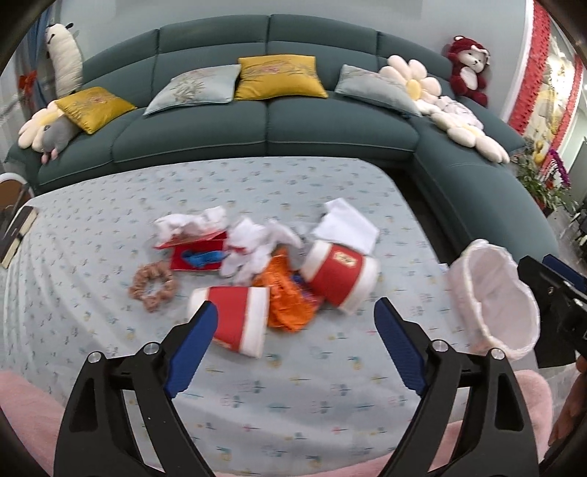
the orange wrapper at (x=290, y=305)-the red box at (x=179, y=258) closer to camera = the orange wrapper
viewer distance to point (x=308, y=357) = 9 inches
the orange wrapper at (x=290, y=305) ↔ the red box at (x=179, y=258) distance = 7 inches
